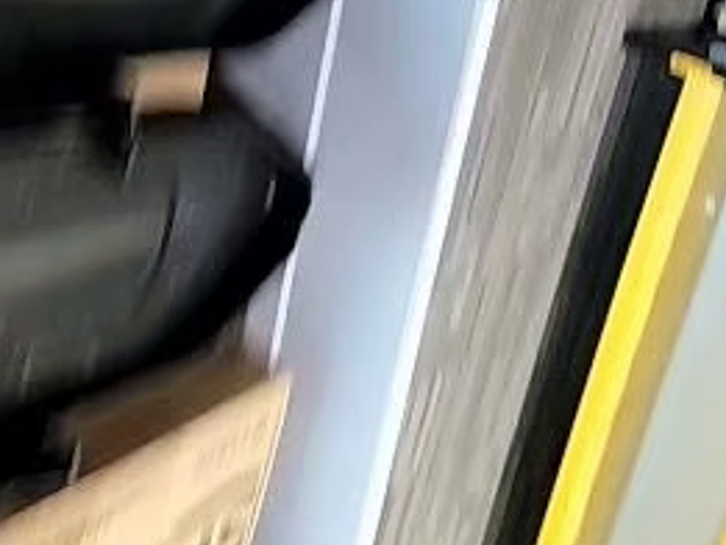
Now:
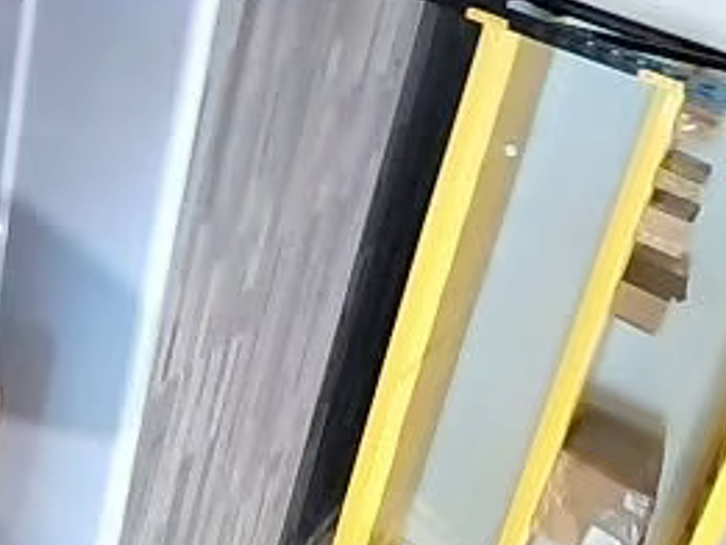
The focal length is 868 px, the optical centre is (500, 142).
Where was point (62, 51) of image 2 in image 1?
[359, 47]
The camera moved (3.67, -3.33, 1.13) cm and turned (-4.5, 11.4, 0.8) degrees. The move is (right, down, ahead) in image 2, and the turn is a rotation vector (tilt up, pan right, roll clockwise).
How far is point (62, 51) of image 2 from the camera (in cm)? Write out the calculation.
In image 1: (359, 47)
Lens distortion: small
Without the rotation = (359, 47) rotated by (4.5, -11.4, -0.8) degrees = (168, -27)
Disparity in x = 168 - 62 = 106 px
Pixels from centre = 168 - 500 = -332 px
Depth = (focal length * move right - pixels from centre * move ahead) / disparity = (868 * 3.67 - (-332) * 1.13) / 106 = (3185.56 - (-375.16)) / 106 = 3560.72 / 106 = 33.6 cm
